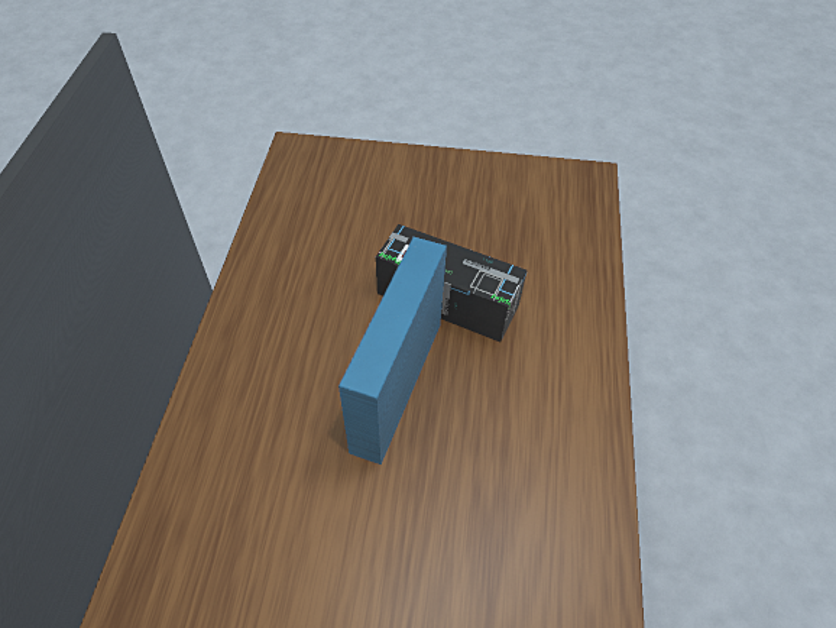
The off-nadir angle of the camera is 37°.
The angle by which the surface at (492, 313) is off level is 90°.
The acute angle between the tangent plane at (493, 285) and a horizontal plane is 0°.
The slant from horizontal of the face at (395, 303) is 0°.
